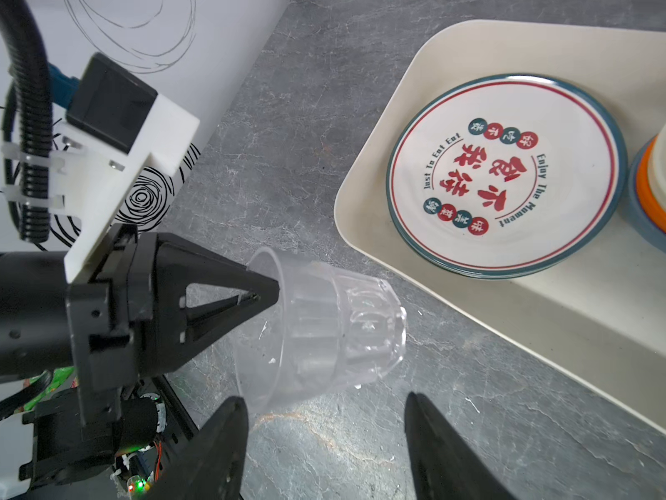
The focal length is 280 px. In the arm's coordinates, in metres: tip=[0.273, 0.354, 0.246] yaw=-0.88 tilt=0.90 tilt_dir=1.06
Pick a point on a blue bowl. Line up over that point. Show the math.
Blue bowl: at (634, 214)
Going straight down, the gripper lands at: (414, 373)
Offset right in the image ≈ 0.187 m
Offset up in the image ≈ 0.114 m
Image right, in the arm's axes = (cos(yaw), sin(yaw)) = (cos(-0.88), sin(-0.88)) = (0.637, -0.771)
Image up, in the arm's axes = (-sin(yaw), cos(yaw)) = (0.771, 0.637)
Move = offset right × image right + offset up × image up = 0.187 × (0.637, -0.771) + 0.114 × (0.771, 0.637) = (0.207, -0.072) m
Target = tip + move = (0.273, 0.354) + (0.207, -0.072) = (0.480, 0.282) m
Length of the move = √(0.207² + (-0.072)²) = 0.219 m
Already lined up (within 0.02 m)? 0.219 ≥ 0.02, so no
